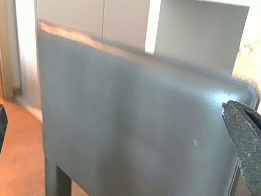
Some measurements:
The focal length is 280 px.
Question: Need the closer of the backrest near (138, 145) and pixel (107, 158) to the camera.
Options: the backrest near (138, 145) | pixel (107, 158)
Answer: the backrest near (138, 145)

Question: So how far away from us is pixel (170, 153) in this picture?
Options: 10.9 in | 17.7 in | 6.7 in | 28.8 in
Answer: 10.9 in

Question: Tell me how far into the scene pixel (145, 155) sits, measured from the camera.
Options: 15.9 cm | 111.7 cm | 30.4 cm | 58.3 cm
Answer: 30.4 cm

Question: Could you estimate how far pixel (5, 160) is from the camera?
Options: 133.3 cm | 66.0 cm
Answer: 133.3 cm

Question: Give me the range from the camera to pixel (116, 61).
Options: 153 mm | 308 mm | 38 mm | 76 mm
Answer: 308 mm

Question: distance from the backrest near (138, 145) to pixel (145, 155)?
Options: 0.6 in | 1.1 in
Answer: 0.6 in

